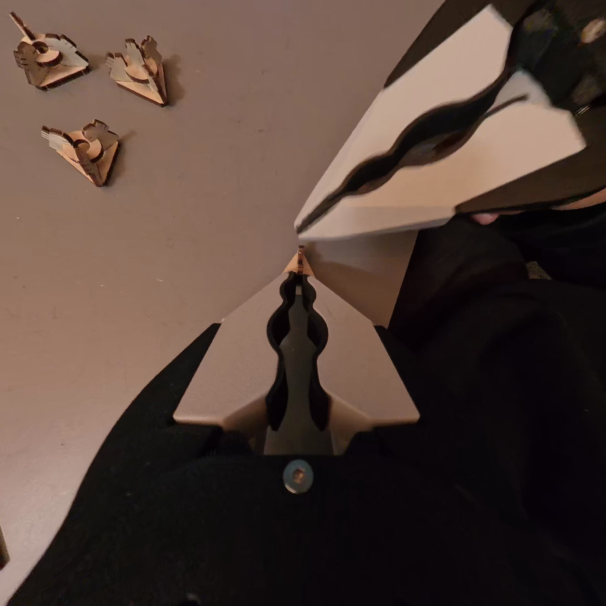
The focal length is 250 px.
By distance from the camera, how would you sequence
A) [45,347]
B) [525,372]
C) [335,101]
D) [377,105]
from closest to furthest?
[377,105], [45,347], [525,372], [335,101]

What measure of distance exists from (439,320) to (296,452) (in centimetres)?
12.8

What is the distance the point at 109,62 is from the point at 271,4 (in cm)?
12.6

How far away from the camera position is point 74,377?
0.413 ft

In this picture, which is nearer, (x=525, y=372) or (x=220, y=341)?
(x=220, y=341)

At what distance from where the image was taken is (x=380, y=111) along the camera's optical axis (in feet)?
0.333

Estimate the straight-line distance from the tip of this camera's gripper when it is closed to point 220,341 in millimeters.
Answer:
76

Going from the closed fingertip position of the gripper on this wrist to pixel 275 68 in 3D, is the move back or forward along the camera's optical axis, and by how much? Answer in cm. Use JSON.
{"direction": "forward", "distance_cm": 2.3}

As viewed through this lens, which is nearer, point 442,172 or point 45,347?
point 442,172

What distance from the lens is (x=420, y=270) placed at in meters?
0.182

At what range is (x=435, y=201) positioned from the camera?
0.314ft

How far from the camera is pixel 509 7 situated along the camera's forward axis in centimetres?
8.8

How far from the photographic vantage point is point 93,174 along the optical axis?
132 mm

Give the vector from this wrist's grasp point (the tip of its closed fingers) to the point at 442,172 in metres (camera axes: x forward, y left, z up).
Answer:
(-0.058, -0.052, 0.034)

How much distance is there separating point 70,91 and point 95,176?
0.200ft

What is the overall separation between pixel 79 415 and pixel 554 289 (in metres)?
0.320

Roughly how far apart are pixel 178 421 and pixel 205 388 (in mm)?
11

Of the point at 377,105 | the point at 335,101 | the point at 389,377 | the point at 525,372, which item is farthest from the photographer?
the point at 335,101

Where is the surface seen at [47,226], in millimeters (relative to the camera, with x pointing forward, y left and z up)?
(133, 134, 40)

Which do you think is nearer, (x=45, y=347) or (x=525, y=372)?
(x=45, y=347)

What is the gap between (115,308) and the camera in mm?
134

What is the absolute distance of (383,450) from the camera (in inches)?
2.34

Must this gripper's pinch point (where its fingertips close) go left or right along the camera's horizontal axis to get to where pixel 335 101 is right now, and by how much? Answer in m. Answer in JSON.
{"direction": "right", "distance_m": 0.023}

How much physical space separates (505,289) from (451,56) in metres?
0.168

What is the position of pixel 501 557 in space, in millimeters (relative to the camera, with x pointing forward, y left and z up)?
(41, -32, -41)

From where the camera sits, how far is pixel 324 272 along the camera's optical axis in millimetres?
162

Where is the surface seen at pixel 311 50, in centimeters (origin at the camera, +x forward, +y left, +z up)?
(18.4, -0.6, 18.3)
